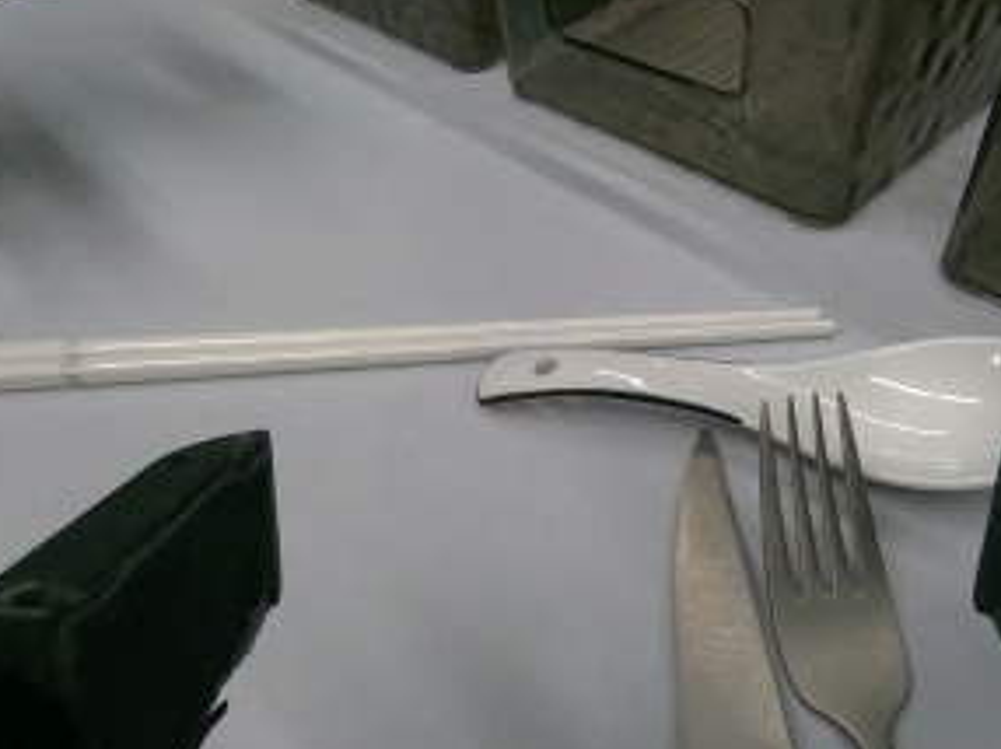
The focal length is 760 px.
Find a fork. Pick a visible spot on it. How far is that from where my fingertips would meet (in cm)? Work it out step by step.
Where the fingertips would meet: at (609, 446), depth: about 11.2 cm
Fork: at (841, 642), depth: about 14.5 cm
Ahead = object depth - fingertip depth = 14.5 - 11.2 = 3.3 cm
Right of the fingertips: about 4.7 cm
Down from the fingertips: about 4.0 cm
Straight-line distance = sqrt(ahead^2 + right^2 + down^2) = sqrt(3.3^2 + 4.7^2 + 4.0^2) = 7.0 cm
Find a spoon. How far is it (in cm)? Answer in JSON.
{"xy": [950, 393], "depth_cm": 17.2}
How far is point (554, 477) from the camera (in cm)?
18.0
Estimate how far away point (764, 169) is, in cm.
22.8
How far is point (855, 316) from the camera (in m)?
0.200
